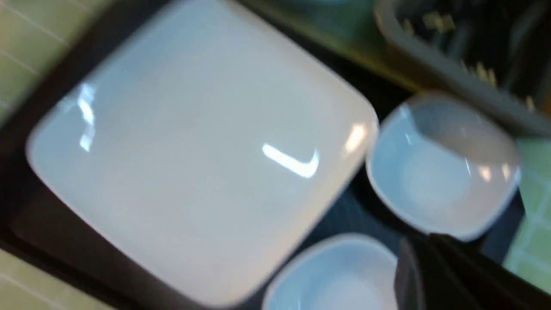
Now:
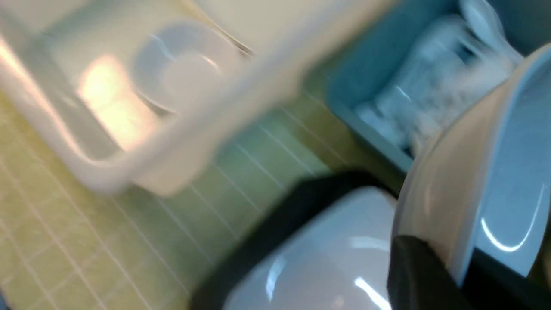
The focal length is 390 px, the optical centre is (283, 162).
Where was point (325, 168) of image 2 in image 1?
out of view
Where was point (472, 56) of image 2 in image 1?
out of view
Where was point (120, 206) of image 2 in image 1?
out of view
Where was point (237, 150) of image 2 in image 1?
out of view
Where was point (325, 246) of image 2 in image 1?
[157, 66]
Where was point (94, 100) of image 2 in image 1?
out of view
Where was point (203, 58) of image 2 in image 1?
out of view
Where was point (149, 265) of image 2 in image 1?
out of view
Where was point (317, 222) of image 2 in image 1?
[141, 40]
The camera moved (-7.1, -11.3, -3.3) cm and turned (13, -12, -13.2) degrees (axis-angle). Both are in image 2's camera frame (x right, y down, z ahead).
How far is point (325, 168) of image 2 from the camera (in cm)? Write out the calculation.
Same point in image 1: out of view, so can't triangulate
Estimated depth ≈ 47.7 cm
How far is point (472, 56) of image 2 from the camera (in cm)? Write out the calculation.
Same point in image 1: out of view, so can't triangulate
Estimated depth ≈ 50.2 cm
